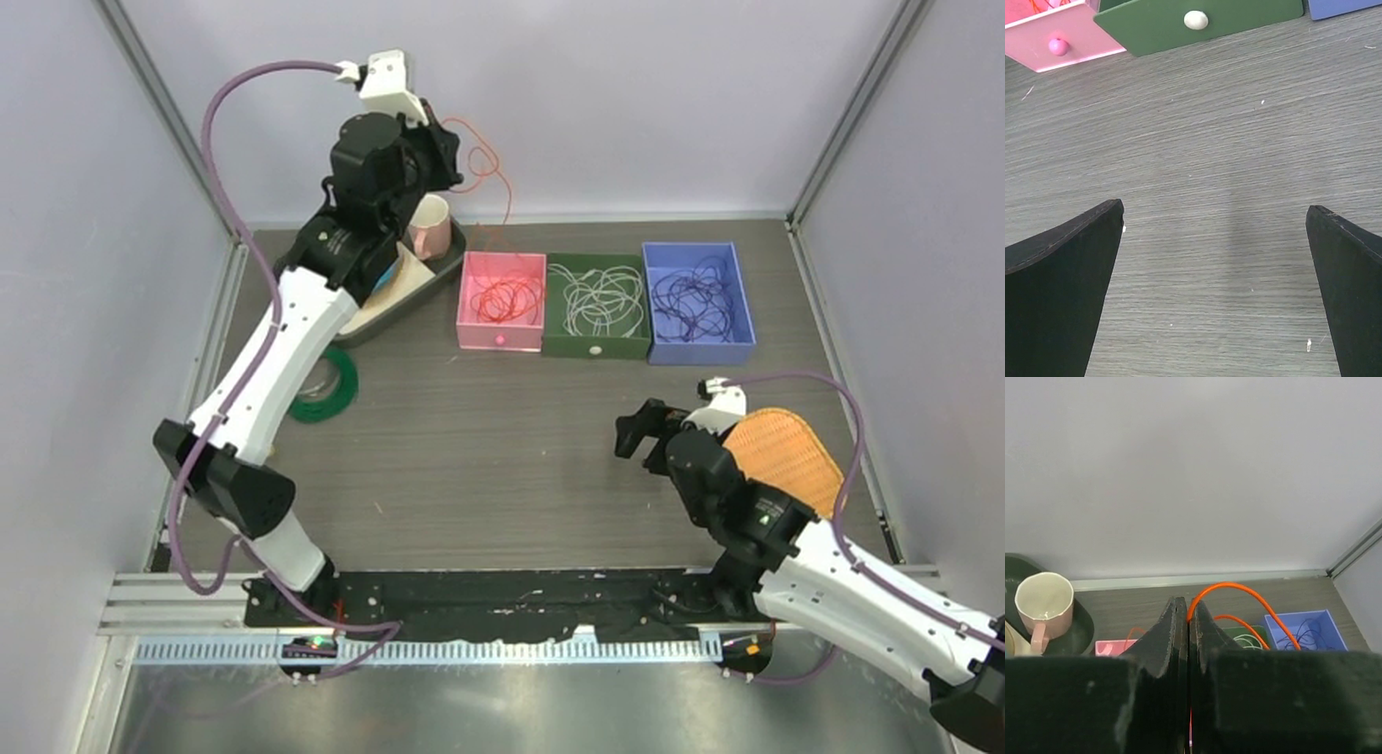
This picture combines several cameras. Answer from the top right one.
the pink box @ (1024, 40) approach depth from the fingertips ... 0.253 m
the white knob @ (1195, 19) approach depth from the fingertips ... 0.206 m
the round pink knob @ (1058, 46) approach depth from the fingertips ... 0.245 m
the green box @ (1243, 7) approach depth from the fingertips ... 0.210 m
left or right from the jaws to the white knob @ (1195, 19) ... left
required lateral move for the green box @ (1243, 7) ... right
